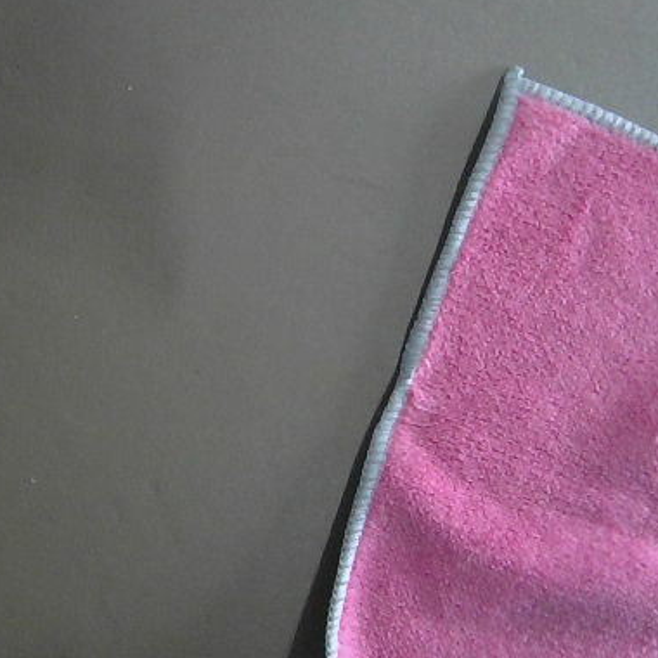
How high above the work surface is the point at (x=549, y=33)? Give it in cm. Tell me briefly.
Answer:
Its height is 0.0 cm.
